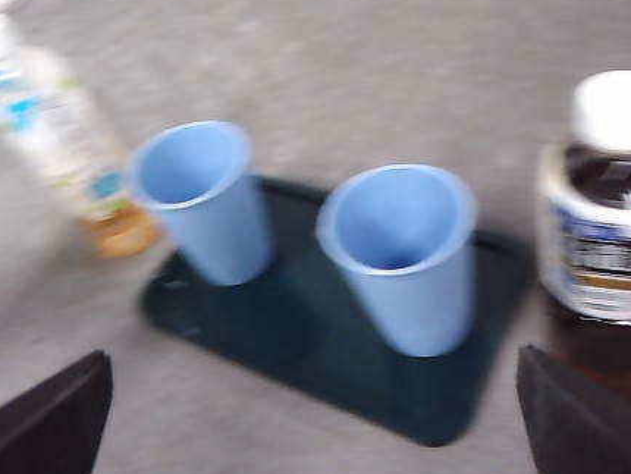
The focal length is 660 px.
Input: Is point (241,373) more than 43 in from where the picture was taken? Answer yes or no.
Output: no
Input: Which of the two, the dark bottle @ (615,237) or point (198,214), is further from the camera? Answer in a sentence.
Output: As for the dark bottle @ (615,237) and point (198,214), the farther away is point (198,214).
Input: Which of point (175,37) and point (364,396) is at the front, depth-wise? Answer in a sentence.
Output: Of point (175,37) and point (364,396), the lower depth value goes to point (364,396).
Input: Checking: how far is point (511,304) from my camera right now in inches? Answer in a sentence.
Output: Point (511,304) lies at roughly 17.2 in from the camera.
Input: Say the depth of point (141,300). Use inches. Answer in a sentence.
Output: Along the camera's viewing axis, point (141,300) is 20.2 in out.
Input: Could you work out the distance between the dark bottle @ (615,237) and point (198,214) in inches? Answer in a sentence.
Output: The vector from the dark bottle @ (615,237) to point (198,214) has a length of 10.0 in.
Input: So how far away from us is point (121,121) in this picture in inches? Answer in a sentence.
Output: Relative to the camera, point (121,121) sits at a depth of 26.6 in.
